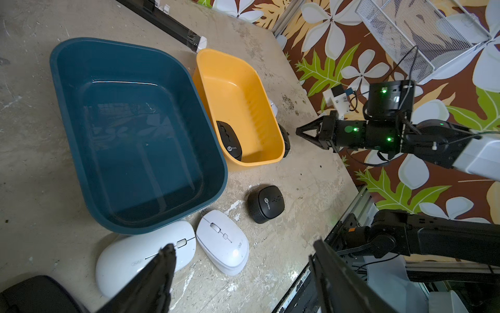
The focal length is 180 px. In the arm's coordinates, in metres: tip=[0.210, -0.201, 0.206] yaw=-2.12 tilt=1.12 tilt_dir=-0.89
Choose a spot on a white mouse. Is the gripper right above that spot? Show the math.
White mouse: pixel (127, 257)
Going straight down, the gripper lands at: (165, 261)
Offset right in the picture ≈ -0.046 m
Offset up in the picture ≈ 0.002 m
Picture right, in the arm's axes = (cos(yaw), sin(yaw)) = (cos(-2.12), sin(-2.12)) = (-0.522, -0.853)
Picture up, in the arm's axes = (-sin(yaw), cos(yaw)) = (0.853, -0.522)
Move = offset right × picture right + offset up × picture up = -0.046 × (-0.522, -0.853) + 0.002 × (0.853, -0.522) = (0.026, 0.038) m
Target = tip + move = (0.210, -0.201) + (0.026, 0.038) = (0.236, -0.163) m
Length of the move = √(0.026² + 0.038²) = 0.046 m
Lined up (within 0.02 m)? 0.046 ≥ 0.02, so no
